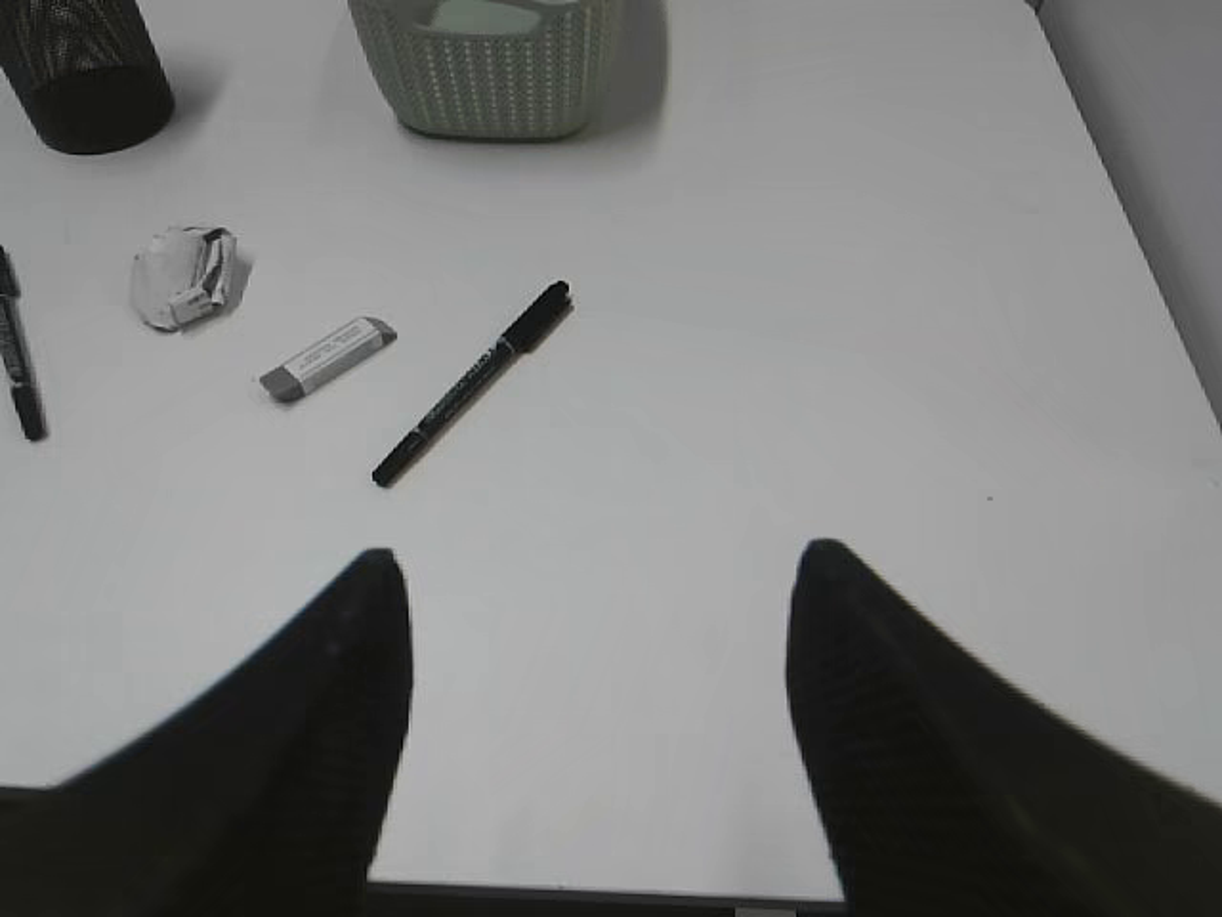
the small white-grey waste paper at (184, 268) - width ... 1.8 in
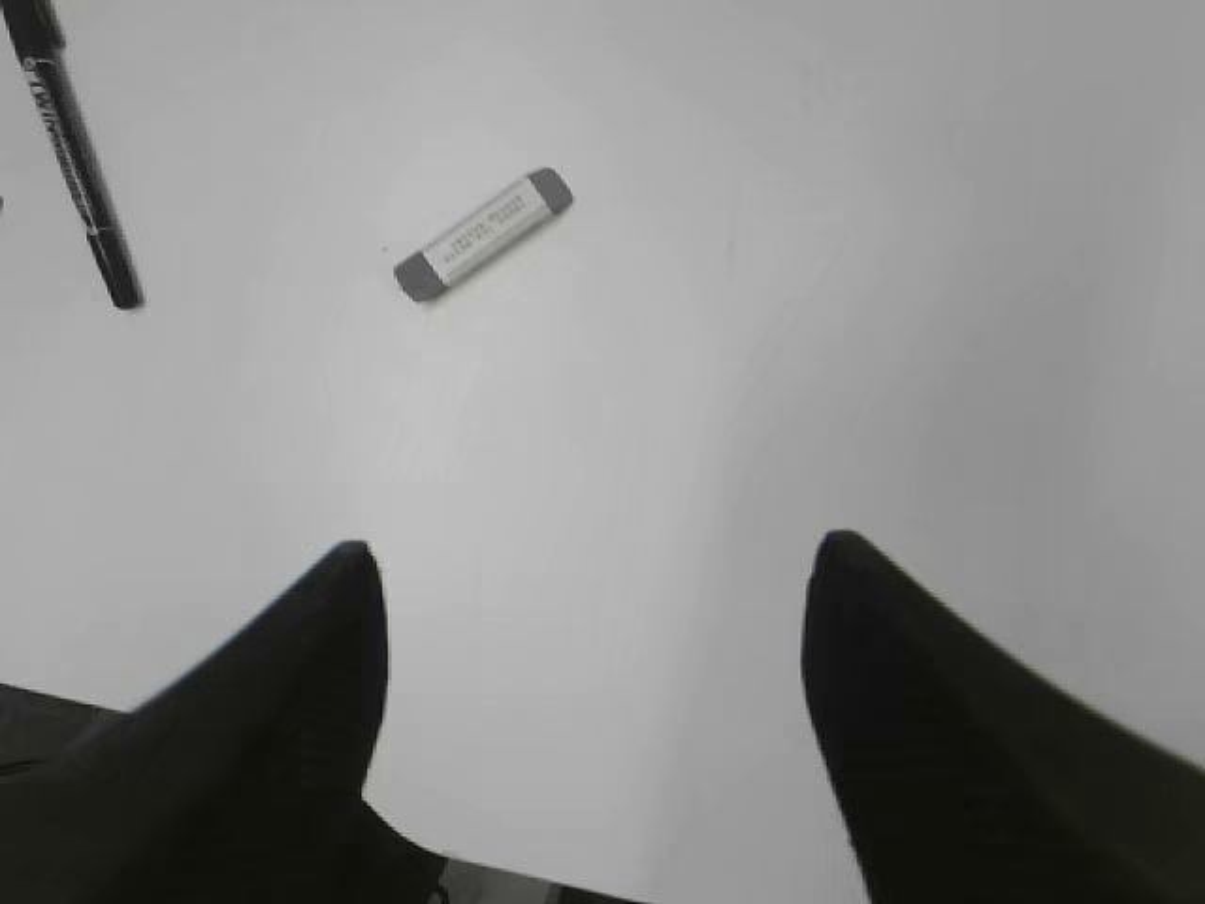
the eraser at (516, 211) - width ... 0.6 in
